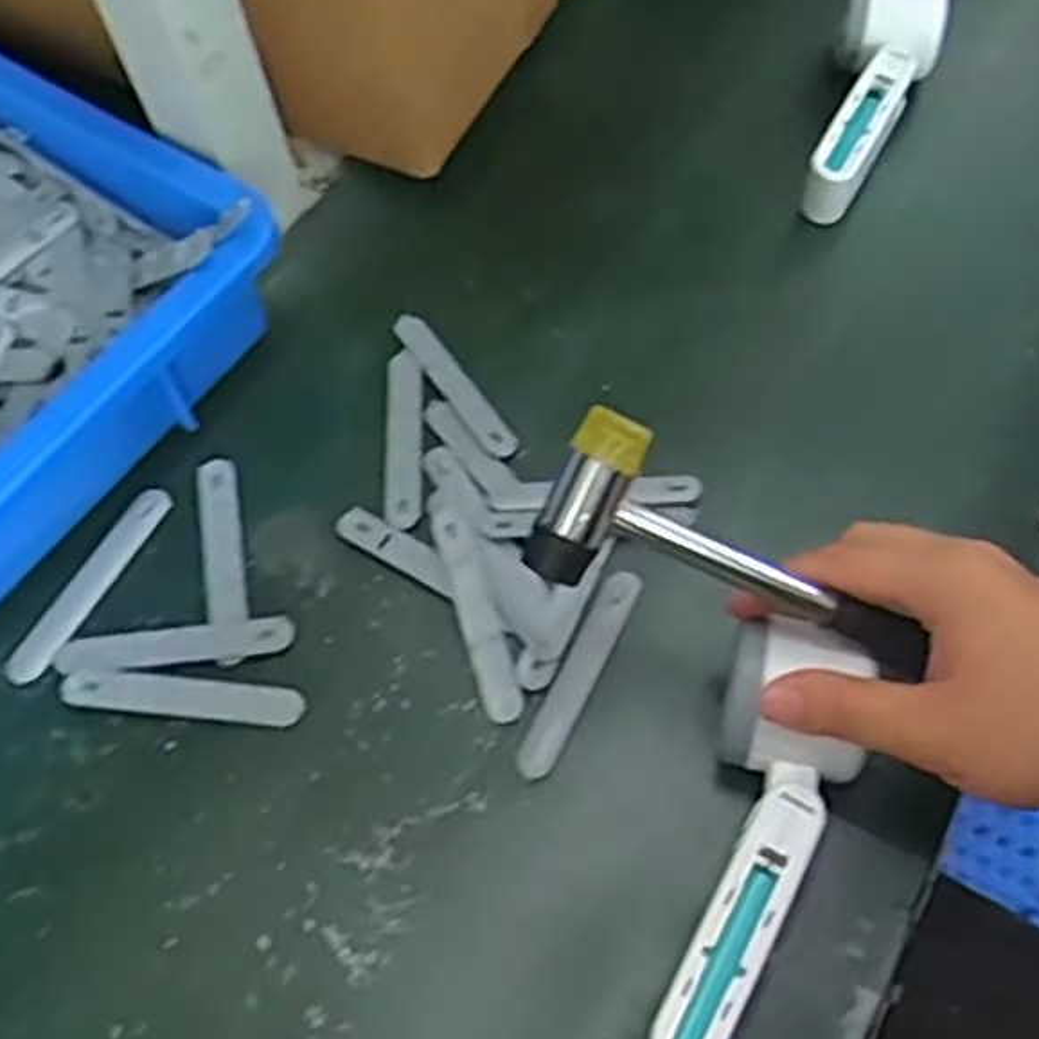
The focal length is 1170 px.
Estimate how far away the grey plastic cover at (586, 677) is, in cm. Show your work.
Opposite edges: (630, 571), (524, 781)
Actual size ≈ 10.0 cm
Size in the image = √((630 − 524)² + (781 − 571)²) = 235 px
Depth = focal length × actual size / size in the image = 1170 × 10.0 / 235 = 49.8 cm
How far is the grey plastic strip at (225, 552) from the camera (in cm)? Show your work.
Opposite edges: (216, 458), (229, 627)
Actual size ≈ 7.4 cm
Size in the image = √((229 − 216)² + (627 − 458)²) = 169 px
Depth = focal length × actual size / size in the image = 1170 × 7.4 / 169 = 51.2 cm
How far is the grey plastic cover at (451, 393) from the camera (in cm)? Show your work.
Opposite edges: (399, 317), (511, 457)
Actual size ≈ 8.6 cm
Size in the image = √((511 − 399)² + (457 − 317)²) = 179 px
Depth = focal length × actual size / size in the image = 1170 × 8.6 / 179 = 56.2 cm
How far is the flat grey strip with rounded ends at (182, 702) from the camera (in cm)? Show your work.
Opposite edges: (60, 685), (305, 710)
Actual size ≈ 10.1 cm
Size in the image = √((305 − 60)² + (710 − 685)²) = 246 px
Depth = focal length × actual size / size in the image = 1170 × 10.1 / 246 = 48.0 cm
